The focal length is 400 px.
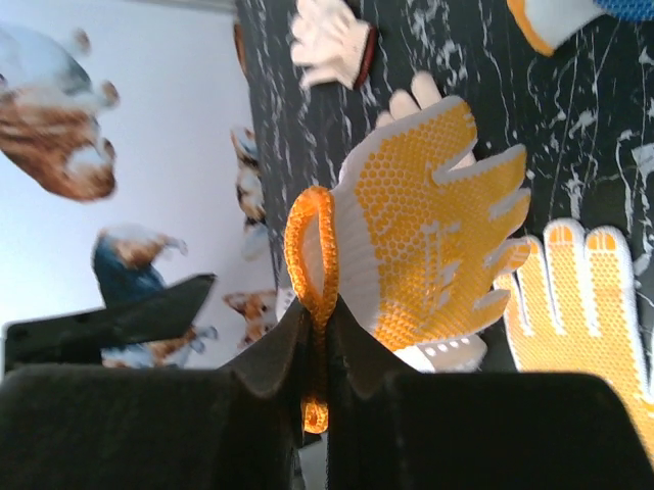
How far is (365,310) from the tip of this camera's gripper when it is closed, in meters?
0.018

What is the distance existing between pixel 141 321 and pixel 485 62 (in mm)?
340

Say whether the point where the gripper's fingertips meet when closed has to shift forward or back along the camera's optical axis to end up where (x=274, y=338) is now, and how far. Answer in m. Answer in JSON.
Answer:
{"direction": "back", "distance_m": 0.053}

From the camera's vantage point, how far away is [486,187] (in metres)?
0.195

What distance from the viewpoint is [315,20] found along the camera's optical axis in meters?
0.552

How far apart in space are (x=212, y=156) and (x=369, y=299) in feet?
2.542

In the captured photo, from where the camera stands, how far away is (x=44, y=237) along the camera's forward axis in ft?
2.287

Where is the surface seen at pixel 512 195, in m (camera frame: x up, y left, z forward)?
(0.028, -0.096, 0.208)

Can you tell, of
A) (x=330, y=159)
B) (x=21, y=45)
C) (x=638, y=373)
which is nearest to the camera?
(x=638, y=373)

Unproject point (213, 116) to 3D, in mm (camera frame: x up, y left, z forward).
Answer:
(283, 245, 852)

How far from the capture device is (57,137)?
2.324 feet

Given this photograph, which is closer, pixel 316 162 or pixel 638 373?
pixel 638 373

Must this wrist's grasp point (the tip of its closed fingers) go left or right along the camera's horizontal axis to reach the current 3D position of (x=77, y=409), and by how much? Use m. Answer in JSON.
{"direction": "left", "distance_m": 0.017}

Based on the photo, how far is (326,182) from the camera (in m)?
0.611

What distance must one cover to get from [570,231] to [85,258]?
762 mm

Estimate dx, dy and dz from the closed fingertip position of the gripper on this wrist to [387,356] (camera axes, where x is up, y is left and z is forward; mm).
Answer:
(-4, -15, -63)

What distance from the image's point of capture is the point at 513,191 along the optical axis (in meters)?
0.209

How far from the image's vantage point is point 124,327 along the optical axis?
23.5cm

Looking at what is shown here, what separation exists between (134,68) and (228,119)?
0.200 metres

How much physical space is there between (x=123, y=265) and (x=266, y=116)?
0.396m

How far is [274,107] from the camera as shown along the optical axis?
2.397 feet

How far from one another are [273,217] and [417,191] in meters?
0.658

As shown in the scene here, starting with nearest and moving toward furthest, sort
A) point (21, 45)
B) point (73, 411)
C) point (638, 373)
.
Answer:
point (73, 411)
point (638, 373)
point (21, 45)

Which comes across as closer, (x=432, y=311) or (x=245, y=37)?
(x=432, y=311)

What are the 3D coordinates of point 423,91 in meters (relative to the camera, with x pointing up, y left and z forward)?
(0.161, -0.097, 0.406)

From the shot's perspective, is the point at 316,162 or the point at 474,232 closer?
the point at 474,232

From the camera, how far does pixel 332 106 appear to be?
563 millimetres
